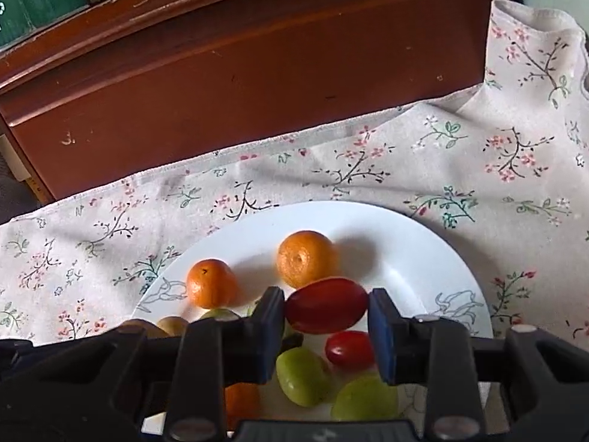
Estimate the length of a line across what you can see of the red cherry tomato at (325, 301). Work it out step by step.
True size ≈ 1.7 cm
Endpoints: (319, 280), (334, 333)
Size in pixels = √((334 − 319)² + (333 − 280)²) = 55 px
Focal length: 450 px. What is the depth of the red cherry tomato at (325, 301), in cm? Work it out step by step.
Depth = focal length × true size ÷ size in pixels = 450 × 1.7 ÷ 55 = 13.9 cm
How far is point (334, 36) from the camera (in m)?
0.306
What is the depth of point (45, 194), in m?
0.390
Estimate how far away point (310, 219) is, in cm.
27.9
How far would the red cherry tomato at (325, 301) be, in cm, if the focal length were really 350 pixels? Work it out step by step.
Depth = focal length × true size ÷ size in pixels = 350 × 1.7 ÷ 55 = 10.8 cm
